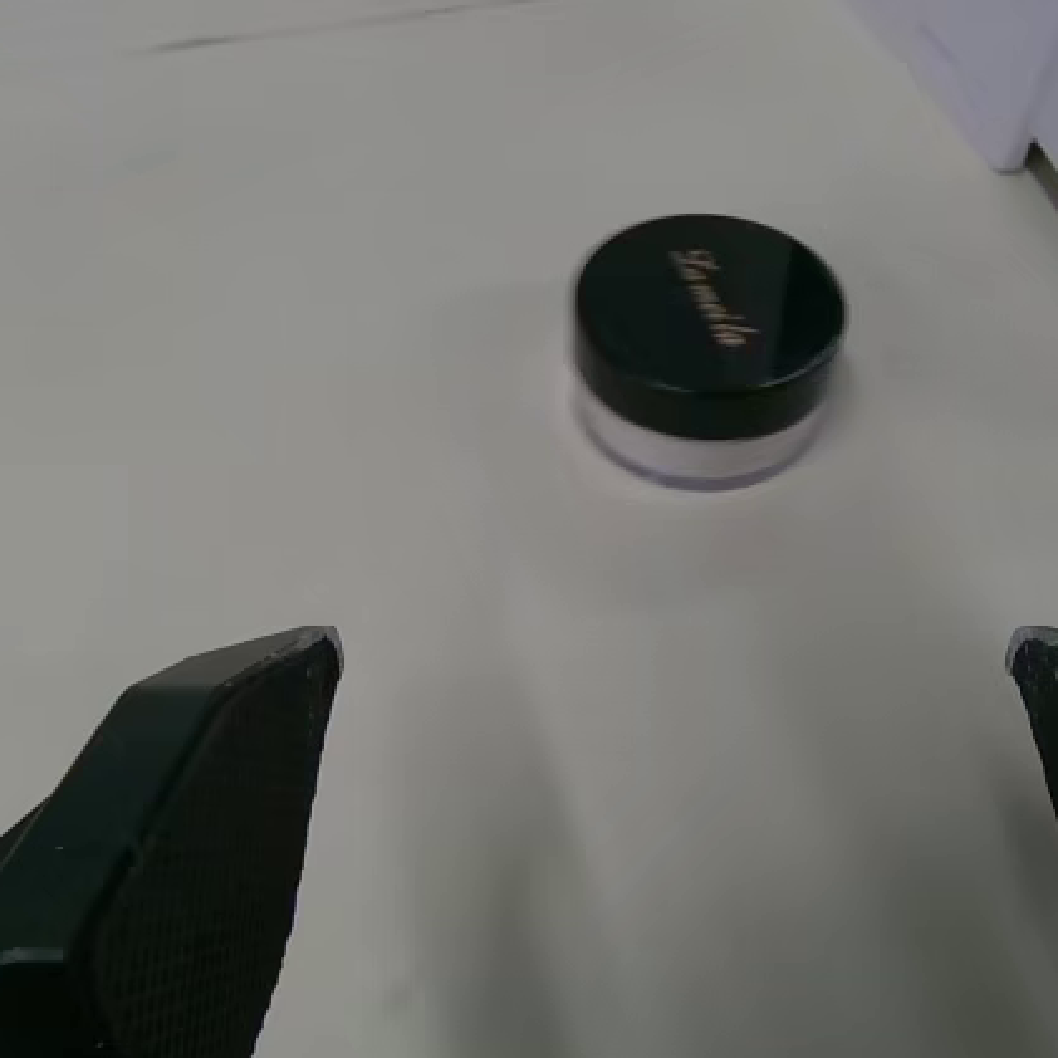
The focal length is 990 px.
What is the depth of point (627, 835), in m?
0.153
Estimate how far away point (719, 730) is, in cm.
16.2
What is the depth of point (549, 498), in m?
0.192
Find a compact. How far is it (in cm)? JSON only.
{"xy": [712, 320], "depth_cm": 18.5}
